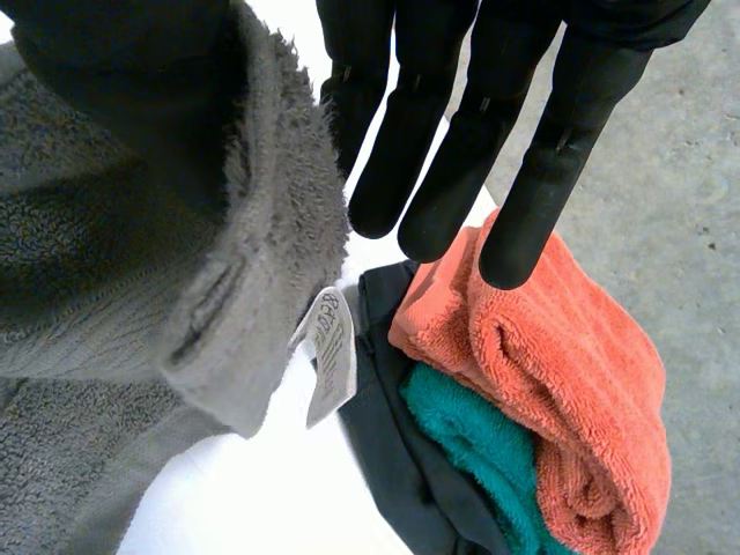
depth at the folded orange towel at [578, 383] ... 22 centimetres
the spot at [396, 485] distance to camera ... 29 centimetres
the spot at [726, 424] behind the spot at [460, 252] (depth) ... 28 centimetres
depth offset the spot at [664, 533] relative to the spot at [606, 228] ... 17 centimetres
the spot at [709, 38] depth estimate ... 48 centimetres
3D distance between the spot at [664, 533] and the folded orange towel at [578, 383] ... 80 centimetres
